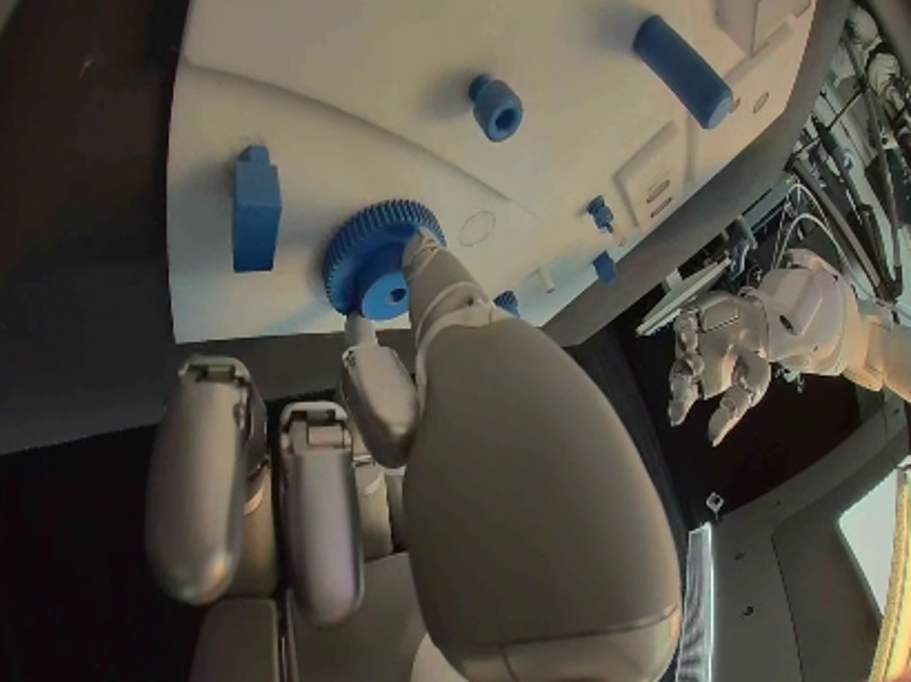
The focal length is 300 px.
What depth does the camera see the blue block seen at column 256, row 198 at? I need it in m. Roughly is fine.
0.06 metres
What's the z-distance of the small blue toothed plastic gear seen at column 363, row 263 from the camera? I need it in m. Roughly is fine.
0.12 metres
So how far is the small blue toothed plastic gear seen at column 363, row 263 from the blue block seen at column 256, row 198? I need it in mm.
63 millimetres
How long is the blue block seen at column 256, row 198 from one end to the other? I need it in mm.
30 millimetres
